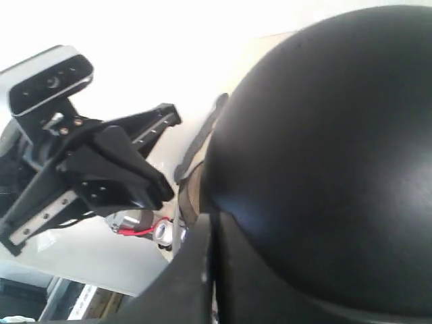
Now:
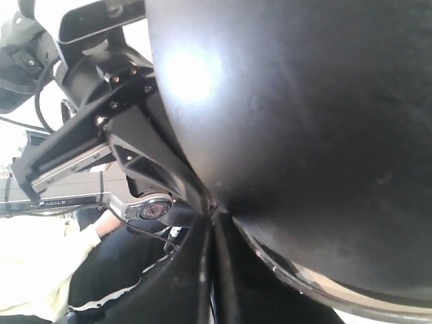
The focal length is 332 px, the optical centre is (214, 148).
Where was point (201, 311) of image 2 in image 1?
on the gripper
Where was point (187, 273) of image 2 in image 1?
on the gripper
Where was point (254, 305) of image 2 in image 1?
on the gripper
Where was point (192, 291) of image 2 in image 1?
on the gripper
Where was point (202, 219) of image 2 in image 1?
on the gripper
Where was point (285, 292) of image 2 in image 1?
on the gripper
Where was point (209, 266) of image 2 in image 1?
on the gripper
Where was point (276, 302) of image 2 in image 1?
on the gripper
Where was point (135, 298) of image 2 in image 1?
on the gripper
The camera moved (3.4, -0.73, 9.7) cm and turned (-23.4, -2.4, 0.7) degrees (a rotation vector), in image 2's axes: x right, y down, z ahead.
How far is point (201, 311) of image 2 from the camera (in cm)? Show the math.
Same point in image 1: it moves with the camera, so can't triangulate
Estimated depth: about 6.2 cm
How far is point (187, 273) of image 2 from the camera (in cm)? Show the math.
Same point in image 1: it moves with the camera, so can't triangulate
Estimated depth: about 7.8 cm
